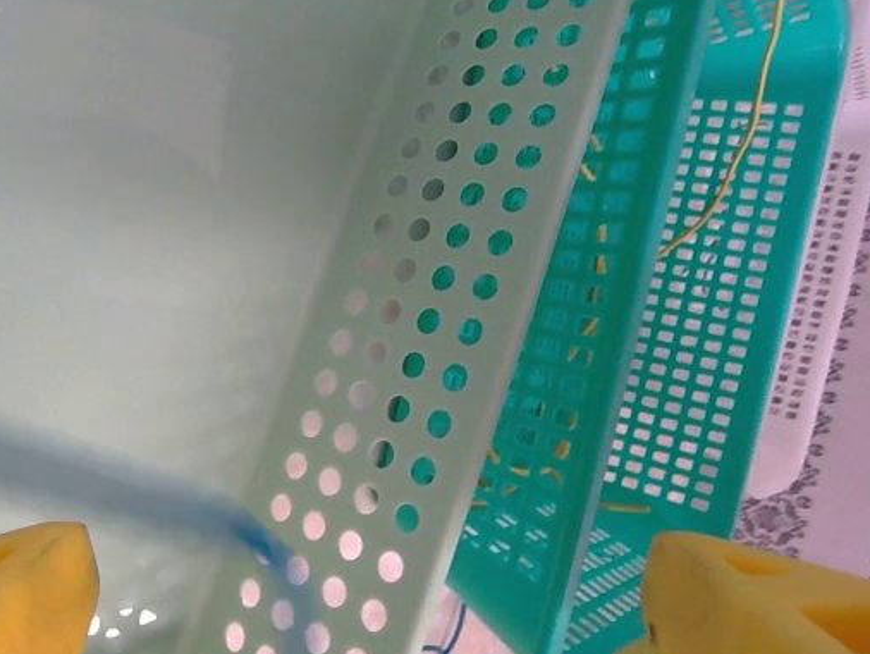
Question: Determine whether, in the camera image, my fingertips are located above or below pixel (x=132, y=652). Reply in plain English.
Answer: The fingertips appear above pixel (x=132, y=652) in the camera image.

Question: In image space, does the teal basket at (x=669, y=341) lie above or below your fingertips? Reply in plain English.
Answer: The teal basket at (x=669, y=341) appears above the fingertips in the shot.

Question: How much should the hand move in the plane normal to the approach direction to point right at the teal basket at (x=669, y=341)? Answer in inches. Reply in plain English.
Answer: In the gripper's own frame, pointing the fingers straight at the teal basket at (x=669, y=341) calls for a shift of 7.4 in right and 5.1 in down.

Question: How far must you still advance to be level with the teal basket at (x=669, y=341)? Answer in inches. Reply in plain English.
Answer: The forward offset of the teal basket at (x=669, y=341) from the gripper's fingertips along the gripper's pointing direction is 12.0 in.

